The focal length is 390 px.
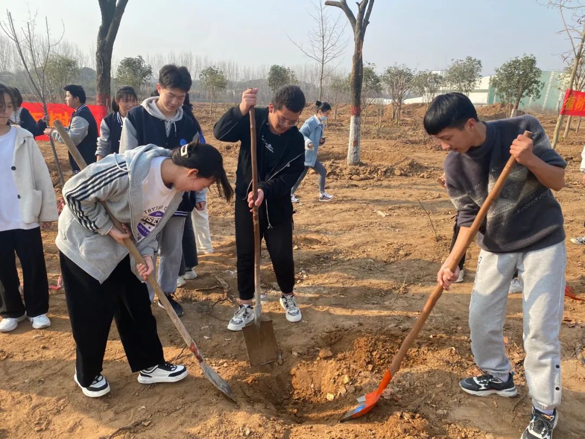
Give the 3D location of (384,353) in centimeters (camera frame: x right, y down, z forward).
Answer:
(69, 100, 293)

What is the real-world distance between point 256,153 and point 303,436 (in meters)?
1.89

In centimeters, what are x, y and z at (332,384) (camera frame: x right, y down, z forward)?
(28, 114, 271)

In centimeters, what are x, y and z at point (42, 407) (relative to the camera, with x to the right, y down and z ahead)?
(-156, 117, 245)

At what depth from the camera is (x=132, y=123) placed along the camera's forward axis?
3021 mm

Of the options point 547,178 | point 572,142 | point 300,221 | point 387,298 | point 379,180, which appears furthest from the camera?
point 572,142

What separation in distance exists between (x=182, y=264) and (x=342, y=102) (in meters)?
40.3

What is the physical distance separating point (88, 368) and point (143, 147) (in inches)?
55.5

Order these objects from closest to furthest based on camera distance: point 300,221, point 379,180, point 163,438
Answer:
point 163,438 < point 300,221 < point 379,180

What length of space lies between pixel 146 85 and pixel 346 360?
26.5 metres

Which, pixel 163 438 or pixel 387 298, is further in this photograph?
pixel 387 298

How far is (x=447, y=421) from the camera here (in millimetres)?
2314

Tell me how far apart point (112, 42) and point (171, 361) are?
638 centimetres

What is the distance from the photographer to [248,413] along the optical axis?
2.38 metres

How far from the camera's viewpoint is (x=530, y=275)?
6.63 ft

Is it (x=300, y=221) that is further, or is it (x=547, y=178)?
(x=300, y=221)

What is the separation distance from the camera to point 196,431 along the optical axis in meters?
2.26

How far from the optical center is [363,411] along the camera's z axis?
7.60ft

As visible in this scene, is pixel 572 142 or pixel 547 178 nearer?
pixel 547 178

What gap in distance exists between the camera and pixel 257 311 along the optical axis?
313cm

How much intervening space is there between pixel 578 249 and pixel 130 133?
17.2ft

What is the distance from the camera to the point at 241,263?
10.4ft

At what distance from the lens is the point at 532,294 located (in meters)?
2.01
